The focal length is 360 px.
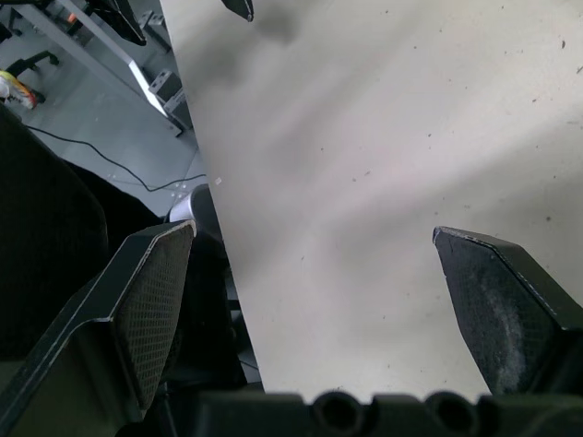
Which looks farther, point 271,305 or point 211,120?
point 211,120

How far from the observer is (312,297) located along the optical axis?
18.6cm

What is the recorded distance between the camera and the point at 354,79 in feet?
0.725

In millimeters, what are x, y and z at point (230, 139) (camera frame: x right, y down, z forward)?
(-45, -58, 262)

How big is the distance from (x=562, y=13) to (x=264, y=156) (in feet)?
0.569

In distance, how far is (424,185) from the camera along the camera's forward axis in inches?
6.84

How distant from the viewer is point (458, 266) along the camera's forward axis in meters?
0.089

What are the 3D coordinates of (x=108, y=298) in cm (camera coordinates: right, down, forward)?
(-3.2, 1.4, 6.3)

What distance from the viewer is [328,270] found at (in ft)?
0.611

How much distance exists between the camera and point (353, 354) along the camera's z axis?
164 mm

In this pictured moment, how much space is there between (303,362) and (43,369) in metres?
0.140

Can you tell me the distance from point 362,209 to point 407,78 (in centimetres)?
8.1

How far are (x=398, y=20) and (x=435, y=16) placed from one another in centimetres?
2.3

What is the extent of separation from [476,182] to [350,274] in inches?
2.86

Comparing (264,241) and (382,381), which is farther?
(264,241)

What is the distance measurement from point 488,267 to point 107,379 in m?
0.079

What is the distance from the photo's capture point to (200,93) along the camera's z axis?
30.1 centimetres

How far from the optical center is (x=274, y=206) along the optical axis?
221 mm

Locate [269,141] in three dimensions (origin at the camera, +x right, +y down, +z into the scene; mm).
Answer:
(-15, -52, 241)

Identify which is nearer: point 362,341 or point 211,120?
point 362,341

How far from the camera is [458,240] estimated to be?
90mm
